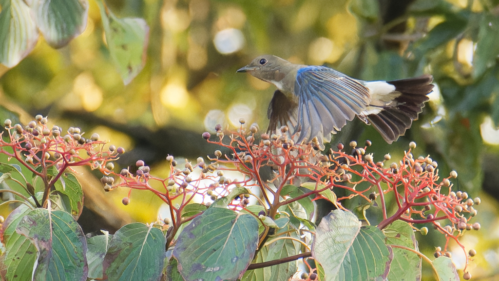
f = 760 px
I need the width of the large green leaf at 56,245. 0.05 meters
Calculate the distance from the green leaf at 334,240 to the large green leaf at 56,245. 0.22 meters
